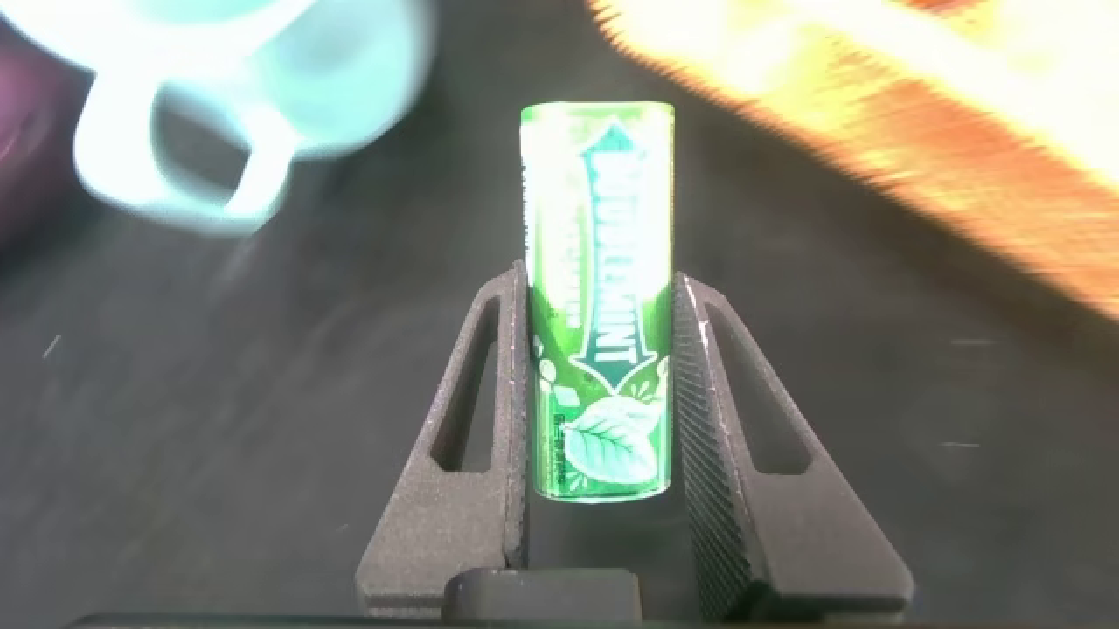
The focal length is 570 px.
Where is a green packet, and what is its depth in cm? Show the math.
Location: (597, 145)
Endpoints: (597, 103), (597, 500)
Size in pixels = 500 - 103 = 397 px
Actual size ≈ 7.5 cm
Depth = focal length · actual size / size in pixels = 570 · 7.5 / 397 = 10.8 cm
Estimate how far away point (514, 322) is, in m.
0.105
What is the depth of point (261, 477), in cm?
19.9
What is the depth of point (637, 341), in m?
0.109
